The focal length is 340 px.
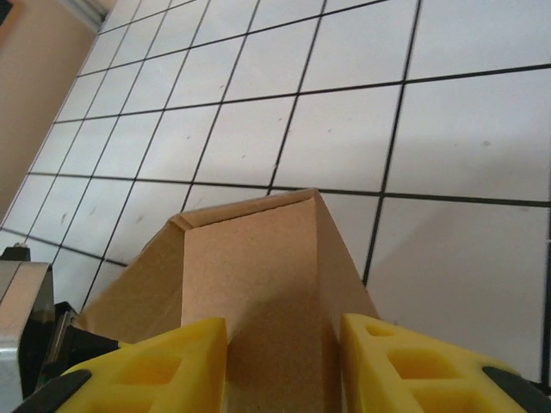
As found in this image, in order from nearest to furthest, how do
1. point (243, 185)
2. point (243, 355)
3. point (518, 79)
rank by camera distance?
point (243, 355) < point (518, 79) < point (243, 185)

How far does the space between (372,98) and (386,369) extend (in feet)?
0.860

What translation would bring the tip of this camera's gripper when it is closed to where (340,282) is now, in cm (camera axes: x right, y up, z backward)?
(1.8, 1.2, -1.4)

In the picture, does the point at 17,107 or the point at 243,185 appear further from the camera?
the point at 17,107

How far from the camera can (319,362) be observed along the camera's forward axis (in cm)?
8.0

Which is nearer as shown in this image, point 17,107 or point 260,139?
point 260,139

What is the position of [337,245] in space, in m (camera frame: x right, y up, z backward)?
(0.021, -0.012, -0.112)

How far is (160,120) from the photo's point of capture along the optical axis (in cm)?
43.4

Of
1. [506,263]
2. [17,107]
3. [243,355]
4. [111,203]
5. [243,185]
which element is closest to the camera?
[243,355]

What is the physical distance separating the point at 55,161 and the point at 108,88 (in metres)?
0.145

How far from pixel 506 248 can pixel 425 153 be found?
8.3 cm

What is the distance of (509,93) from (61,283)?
0.487 meters

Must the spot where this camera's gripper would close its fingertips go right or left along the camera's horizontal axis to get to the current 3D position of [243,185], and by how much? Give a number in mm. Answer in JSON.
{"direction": "left", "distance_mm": 32}

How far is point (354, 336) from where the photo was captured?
0.080 metres

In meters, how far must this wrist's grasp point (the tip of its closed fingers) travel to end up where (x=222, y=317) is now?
0.018

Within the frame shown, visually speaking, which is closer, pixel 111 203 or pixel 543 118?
pixel 543 118

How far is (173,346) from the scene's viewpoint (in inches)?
2.92

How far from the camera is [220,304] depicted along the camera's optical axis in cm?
9.7

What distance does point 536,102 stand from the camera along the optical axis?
0.221 meters

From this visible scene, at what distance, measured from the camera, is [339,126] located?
29.2 centimetres

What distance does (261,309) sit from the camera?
0.090 metres

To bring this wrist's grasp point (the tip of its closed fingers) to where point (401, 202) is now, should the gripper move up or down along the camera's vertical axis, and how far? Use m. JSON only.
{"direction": "up", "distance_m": 0.040}

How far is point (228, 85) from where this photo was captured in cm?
39.1

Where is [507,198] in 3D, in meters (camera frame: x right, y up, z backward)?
(0.144, 0.007, -0.209)

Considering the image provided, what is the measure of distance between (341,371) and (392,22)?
1.037 feet

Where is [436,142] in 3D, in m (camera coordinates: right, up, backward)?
(0.116, 0.049, -0.245)

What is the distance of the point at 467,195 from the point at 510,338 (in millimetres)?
88
